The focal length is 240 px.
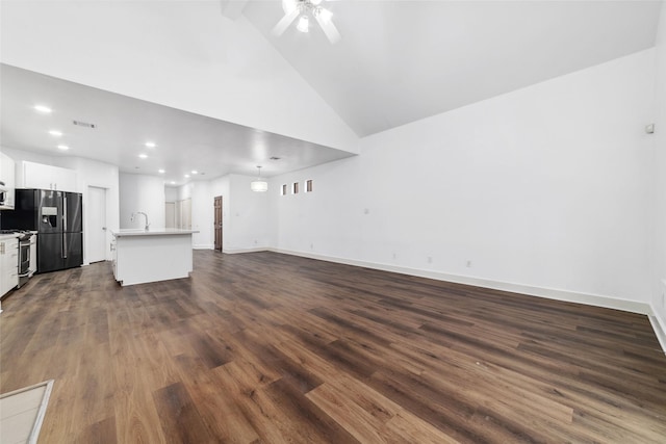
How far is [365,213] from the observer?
6.28 m

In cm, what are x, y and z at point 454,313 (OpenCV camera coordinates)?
(157, 119, 313)

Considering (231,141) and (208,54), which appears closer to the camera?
(208,54)

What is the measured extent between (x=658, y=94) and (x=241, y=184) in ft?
31.1

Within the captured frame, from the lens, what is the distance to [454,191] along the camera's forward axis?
468 cm

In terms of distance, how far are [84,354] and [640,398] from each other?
14.4 ft

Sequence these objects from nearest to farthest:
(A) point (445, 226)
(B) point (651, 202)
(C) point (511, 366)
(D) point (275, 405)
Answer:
(D) point (275, 405) < (C) point (511, 366) < (B) point (651, 202) < (A) point (445, 226)

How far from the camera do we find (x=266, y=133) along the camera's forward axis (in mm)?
4715

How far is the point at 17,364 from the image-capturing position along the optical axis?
79.1 inches

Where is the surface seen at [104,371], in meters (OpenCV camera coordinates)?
(-1.82, 1.20, 1.93)

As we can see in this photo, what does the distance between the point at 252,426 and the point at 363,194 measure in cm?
543

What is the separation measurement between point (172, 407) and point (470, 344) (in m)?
2.51

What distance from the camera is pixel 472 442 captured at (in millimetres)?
1307

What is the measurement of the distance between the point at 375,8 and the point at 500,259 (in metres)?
4.47

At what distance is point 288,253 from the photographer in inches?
342

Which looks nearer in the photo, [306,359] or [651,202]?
[306,359]

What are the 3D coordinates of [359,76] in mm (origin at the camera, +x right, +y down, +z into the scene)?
(515, -2830, 4695)

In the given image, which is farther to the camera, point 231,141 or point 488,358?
point 231,141

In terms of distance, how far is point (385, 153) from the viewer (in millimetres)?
5816

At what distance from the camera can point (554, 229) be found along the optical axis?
11.9 feet

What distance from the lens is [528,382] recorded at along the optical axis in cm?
182

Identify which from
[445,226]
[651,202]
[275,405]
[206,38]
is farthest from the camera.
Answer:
[445,226]

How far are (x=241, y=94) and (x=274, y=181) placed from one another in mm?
5223
